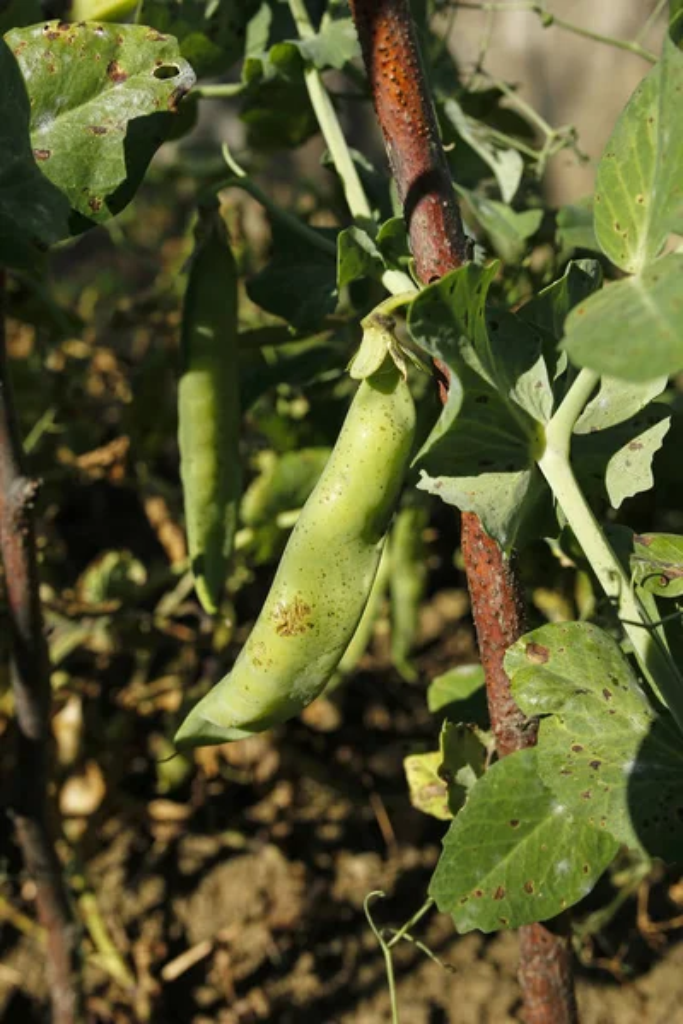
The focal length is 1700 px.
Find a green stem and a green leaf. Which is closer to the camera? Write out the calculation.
Green stem: pixel (272, 205), depth ~ 32.1 cm
Green leaf: pixel (484, 401), depth ~ 26.2 cm
Compare the depths: 26.2 < 32.1
Closer to the camera: green leaf
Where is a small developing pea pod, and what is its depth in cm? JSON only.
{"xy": [209, 408], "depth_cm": 34.2}
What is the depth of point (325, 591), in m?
0.280
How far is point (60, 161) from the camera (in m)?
0.273
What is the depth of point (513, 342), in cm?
26.8
